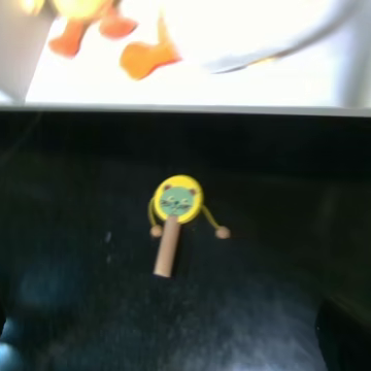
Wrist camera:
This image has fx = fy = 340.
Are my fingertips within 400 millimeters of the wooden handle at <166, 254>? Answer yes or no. yes
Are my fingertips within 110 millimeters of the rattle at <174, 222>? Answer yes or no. no
